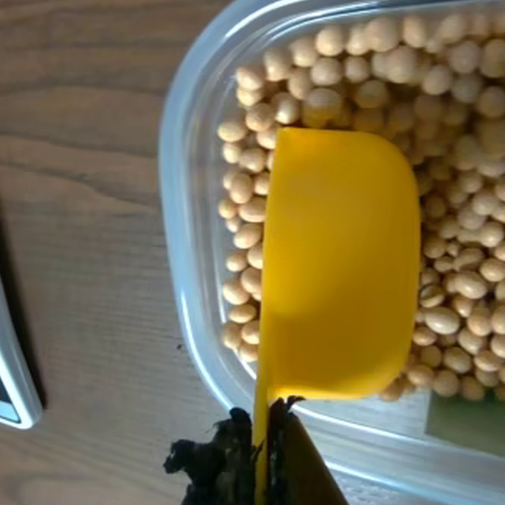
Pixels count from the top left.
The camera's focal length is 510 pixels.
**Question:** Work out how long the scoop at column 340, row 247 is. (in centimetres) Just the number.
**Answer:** 5.6

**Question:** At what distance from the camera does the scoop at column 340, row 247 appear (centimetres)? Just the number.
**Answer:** 10.3

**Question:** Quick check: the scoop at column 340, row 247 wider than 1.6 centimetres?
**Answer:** Yes.

